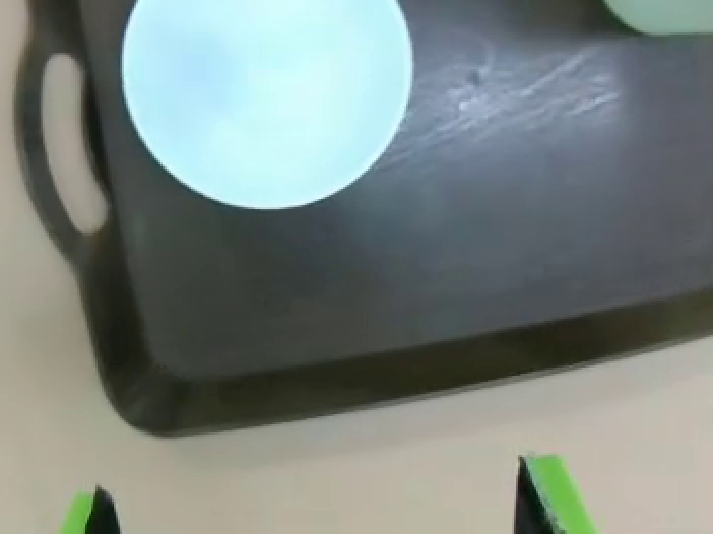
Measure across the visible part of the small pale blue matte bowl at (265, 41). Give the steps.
Real size ≈ 12.6 cm
Opposite edges: (122, 65), (411, 65)
Size in the image = 411 - 122 = 289 px
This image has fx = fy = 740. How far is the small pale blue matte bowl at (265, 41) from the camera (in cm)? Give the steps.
Depth = focal length × real size / size in the image = 740 × 12.6 / 289 = 32.3 cm
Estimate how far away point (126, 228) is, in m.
0.343
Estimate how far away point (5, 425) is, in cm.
34.8
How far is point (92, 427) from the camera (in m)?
0.355
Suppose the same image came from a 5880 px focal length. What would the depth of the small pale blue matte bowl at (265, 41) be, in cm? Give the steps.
Depth = focal length × real size / size in the image = 5880 × 12.6 / 289 = 256.4 cm
